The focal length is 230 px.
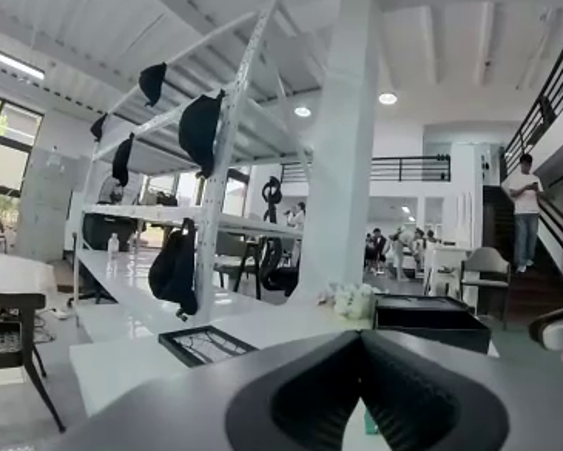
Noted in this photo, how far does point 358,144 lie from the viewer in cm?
94.3

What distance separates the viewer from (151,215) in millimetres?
897

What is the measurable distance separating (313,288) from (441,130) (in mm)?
6806

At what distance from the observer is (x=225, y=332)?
1.512 feet

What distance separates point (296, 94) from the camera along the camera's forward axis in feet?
4.439

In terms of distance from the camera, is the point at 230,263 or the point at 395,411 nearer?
the point at 395,411

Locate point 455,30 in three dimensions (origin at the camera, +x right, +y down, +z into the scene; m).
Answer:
(3.373, -4.357, 3.119)

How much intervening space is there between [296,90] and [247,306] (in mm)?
1260

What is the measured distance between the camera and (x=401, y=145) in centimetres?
578.9

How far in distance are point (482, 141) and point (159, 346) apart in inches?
292.45

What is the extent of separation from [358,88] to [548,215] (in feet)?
13.900

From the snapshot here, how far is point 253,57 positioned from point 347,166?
0.546 meters

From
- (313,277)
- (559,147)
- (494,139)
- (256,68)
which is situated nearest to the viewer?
(313,277)

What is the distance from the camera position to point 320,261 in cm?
95.5

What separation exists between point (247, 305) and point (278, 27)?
51.31 inches

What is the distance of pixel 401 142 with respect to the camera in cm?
579.4

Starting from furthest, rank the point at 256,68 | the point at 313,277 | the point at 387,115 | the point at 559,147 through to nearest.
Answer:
the point at 387,115
the point at 559,147
the point at 256,68
the point at 313,277

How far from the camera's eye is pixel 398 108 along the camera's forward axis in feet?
18.904

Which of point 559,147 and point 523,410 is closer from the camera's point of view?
point 523,410

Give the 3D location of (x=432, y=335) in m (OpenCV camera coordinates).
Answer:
(0.273, 0.220, 0.356)

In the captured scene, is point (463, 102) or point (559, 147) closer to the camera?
point (559, 147)

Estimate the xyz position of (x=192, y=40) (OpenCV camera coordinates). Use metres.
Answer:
(-1.094, -1.919, 2.188)

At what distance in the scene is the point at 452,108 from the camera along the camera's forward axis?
475.2cm
